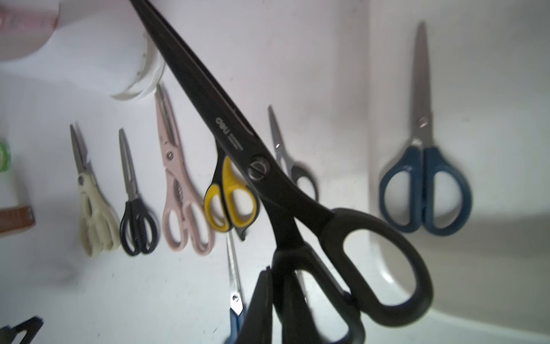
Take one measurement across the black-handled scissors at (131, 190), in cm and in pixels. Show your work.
True span: about 16.6 cm
Endpoints: (122, 129), (141, 252)
Apparent span = sqrt((141 - 122)^2 + (252 - 129)^2) = 124 px
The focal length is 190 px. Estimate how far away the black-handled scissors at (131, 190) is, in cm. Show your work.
Depth = focal length * true span / apparent span = 190 * 16.6 / 124 = 25.4 cm
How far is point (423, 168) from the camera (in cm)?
16.4
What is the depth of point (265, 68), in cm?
21.2
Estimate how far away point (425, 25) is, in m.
0.164
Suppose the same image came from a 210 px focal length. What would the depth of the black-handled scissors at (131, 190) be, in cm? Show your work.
Depth = focal length * true span / apparent span = 210 * 16.6 / 124 = 28.1 cm
